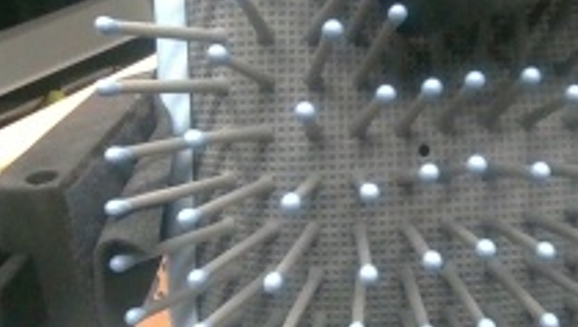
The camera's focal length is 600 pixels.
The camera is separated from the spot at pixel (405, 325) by 9.1 centimeters.
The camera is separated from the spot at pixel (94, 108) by 9.5 centimeters.
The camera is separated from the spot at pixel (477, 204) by 9.1 centimeters.
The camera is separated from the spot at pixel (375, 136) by 9.1 centimeters.
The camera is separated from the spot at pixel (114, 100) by 9.6 centimeters.
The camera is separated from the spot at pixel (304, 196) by 9.1 centimeters.
